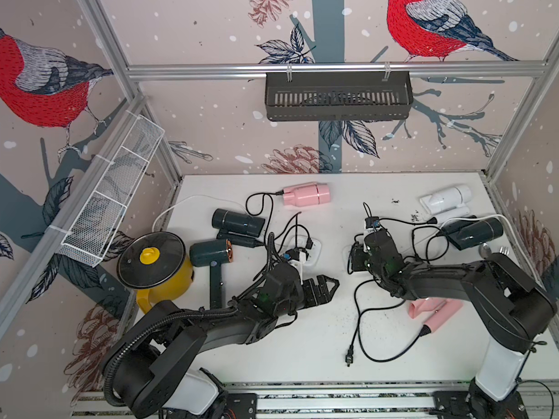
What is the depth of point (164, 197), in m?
1.224
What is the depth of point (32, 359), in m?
0.653
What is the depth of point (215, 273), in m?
0.938
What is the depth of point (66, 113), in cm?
76.0
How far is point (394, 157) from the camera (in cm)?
123.0
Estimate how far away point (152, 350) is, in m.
0.487
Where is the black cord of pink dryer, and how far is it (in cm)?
(278, 193), 114.4 cm
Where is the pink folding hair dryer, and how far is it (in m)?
(307, 194), 1.098 m
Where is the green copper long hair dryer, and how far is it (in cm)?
(213, 253), 94.4 cm
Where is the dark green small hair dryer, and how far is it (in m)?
(242, 230), 1.036 m
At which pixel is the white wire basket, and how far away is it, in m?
(89, 238), 0.734 m
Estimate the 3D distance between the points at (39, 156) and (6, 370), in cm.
41.2
